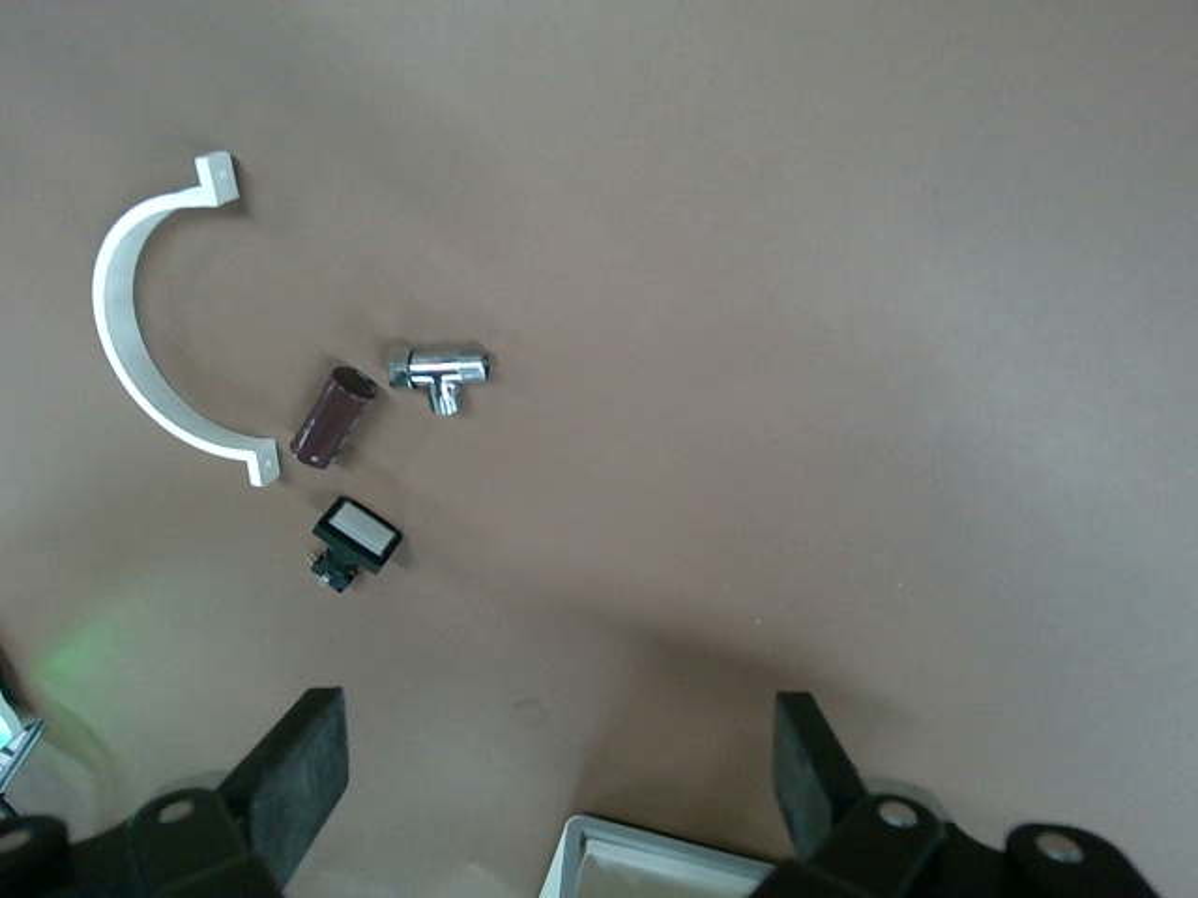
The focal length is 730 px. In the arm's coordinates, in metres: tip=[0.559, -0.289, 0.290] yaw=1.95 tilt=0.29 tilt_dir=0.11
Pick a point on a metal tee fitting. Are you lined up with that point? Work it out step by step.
Metal tee fitting: pixel (440, 373)
Going straight down, the gripper lands at: (625, 382)
Offset right in the picture ≈ -0.108 m
Offset up in the picture ≈ 0.010 m
Picture right, in the arm's axes = (cos(yaw), sin(yaw)) = (cos(1.95), sin(1.95)) = (-0.370, 0.929)
Picture up, in the arm's axes = (-sin(yaw), cos(yaw)) = (-0.929, -0.370)
Move = offset right * picture right + offset up * picture up = -0.108 * (-0.370, 0.929) + 0.010 * (-0.929, -0.370) = (0.031, -0.104) m
Target = tip + move = (0.559, -0.289) + (0.031, -0.104) = (0.590, -0.393) m
Distance to move = sqrt(0.031^2 + (-0.104)^2) = 0.109 m
Lined up (within 0.02 m)? 0.109 >= 0.02, so no
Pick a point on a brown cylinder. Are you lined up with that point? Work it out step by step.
Brown cylinder: pixel (330, 416)
Going straight down, the gripper lands at: (625, 382)
Offset right in the picture ≈ -0.179 m
Offset up in the picture ≈ -0.016 m
Picture right, in the arm's axes = (cos(yaw), sin(yaw)) = (cos(1.95), sin(1.95)) = (-0.370, 0.929)
Picture up, in the arm's axes = (-sin(yaw), cos(yaw)) = (-0.929, -0.370)
Move = offset right * picture right + offset up * picture up = -0.179 * (-0.370, 0.929) + (-0.016) * (-0.929, -0.370) = (0.081, -0.160) m
Target = tip + move = (0.559, -0.289) + (0.081, -0.160) = (0.640, -0.449) m
Distance to move = sqrt(0.081^2 + (-0.160)^2) = 0.179 m
Lined up (within 0.02 m)? 0.179 >= 0.02, so no
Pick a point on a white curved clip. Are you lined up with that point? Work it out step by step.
White curved clip: pixel (118, 322)
Going straight down, the gripper lands at: (625, 382)
Offset right in the picture ≈ -0.309 m
Offset up in the picture ≈ 0.039 m
Picture right, in the arm's axes = (cos(yaw), sin(yaw)) = (cos(1.95), sin(1.95)) = (-0.370, 0.929)
Picture up, in the arm's axes = (-sin(yaw), cos(yaw)) = (-0.929, -0.370)
Move = offset right * picture right + offset up * picture up = -0.309 * (-0.370, 0.929) + 0.039 * (-0.929, -0.370) = (0.078, -0.301) m
Target = tip + move = (0.559, -0.289) + (0.078, -0.301) = (0.637, -0.590) m
Distance to move = sqrt(0.078^2 + (-0.301)^2) = 0.311 m
Lined up (within 0.02 m)? 0.311 >= 0.02, so no
